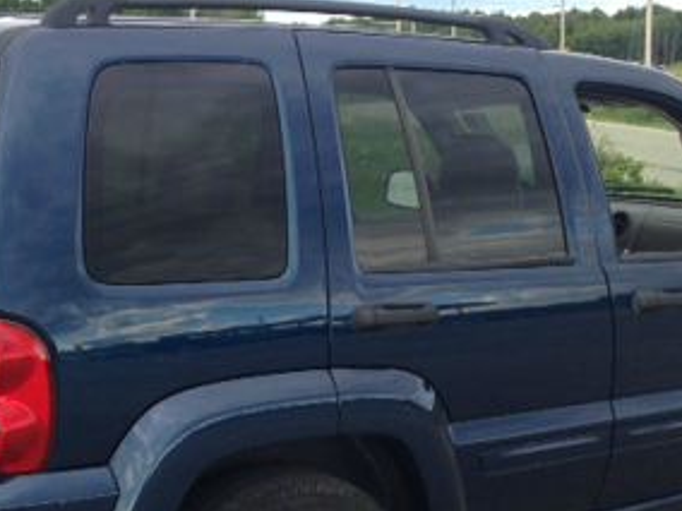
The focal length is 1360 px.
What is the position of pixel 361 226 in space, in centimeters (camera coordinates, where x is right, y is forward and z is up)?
(5, 336, 7)

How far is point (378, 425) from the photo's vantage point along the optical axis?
3.25m

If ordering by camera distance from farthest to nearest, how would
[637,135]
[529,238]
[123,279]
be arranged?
[637,135] > [529,238] > [123,279]

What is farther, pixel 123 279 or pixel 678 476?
pixel 678 476

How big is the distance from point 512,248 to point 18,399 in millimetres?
1408

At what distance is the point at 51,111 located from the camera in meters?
2.99

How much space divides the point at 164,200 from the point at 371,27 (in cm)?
98

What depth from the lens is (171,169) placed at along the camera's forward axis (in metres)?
3.14

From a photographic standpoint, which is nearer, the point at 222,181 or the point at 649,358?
the point at 222,181

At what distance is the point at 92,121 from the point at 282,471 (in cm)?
93

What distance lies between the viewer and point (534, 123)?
3765 mm

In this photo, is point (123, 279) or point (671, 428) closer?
point (123, 279)

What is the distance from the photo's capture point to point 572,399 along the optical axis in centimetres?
369

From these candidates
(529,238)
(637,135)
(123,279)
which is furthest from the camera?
(637,135)

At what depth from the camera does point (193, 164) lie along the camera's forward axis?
3167 mm

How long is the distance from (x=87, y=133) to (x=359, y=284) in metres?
0.74

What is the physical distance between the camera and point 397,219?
3438 mm

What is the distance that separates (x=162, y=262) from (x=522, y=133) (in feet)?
3.86

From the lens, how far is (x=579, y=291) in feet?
12.1

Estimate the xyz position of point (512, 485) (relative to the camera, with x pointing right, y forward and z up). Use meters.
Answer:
(0.46, 3.61, -0.62)

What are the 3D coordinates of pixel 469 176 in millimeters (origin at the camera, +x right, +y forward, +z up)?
(338, 3606, 207)

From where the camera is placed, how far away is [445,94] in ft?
11.9

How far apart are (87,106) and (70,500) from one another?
0.86m
